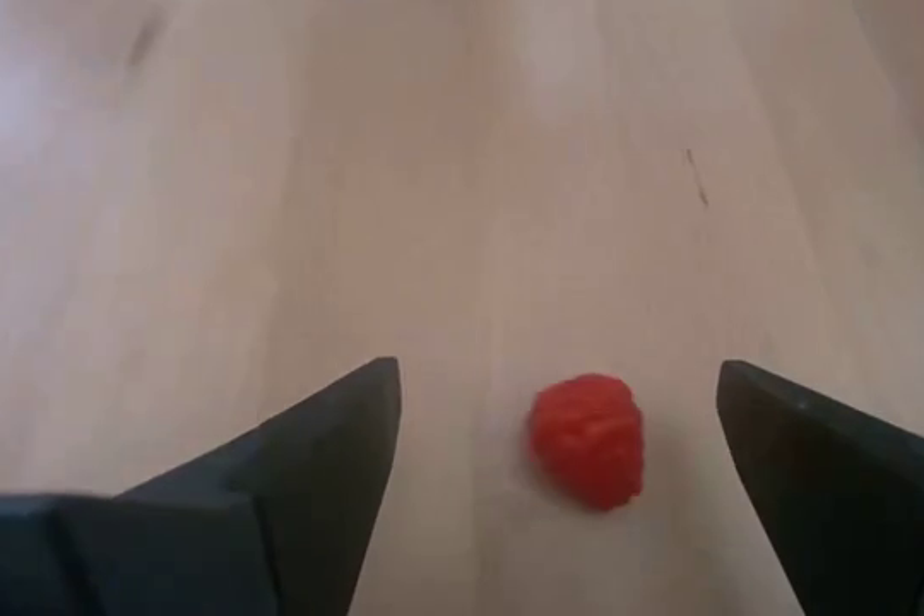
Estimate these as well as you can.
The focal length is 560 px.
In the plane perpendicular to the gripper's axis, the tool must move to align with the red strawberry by 0.006 metres to the right and 0.004 metres down.
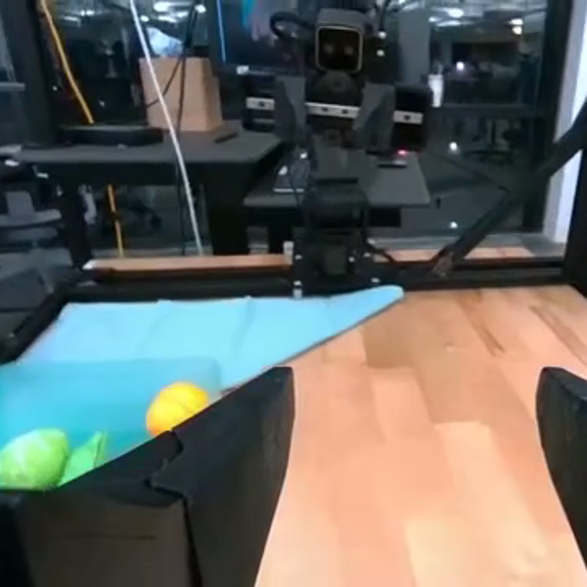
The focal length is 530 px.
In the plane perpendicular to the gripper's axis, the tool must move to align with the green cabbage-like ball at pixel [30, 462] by 0.252 metres to the left and 0.180 metres down.
